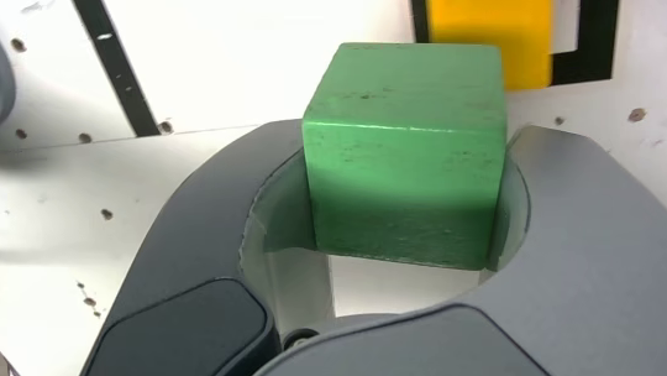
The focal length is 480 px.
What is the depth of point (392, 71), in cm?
11.3
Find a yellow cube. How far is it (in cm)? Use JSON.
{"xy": [492, 21], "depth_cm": 16.8}
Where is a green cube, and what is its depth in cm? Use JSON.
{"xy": [406, 150], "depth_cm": 9.6}
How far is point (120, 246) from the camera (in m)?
0.386
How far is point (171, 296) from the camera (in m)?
0.075
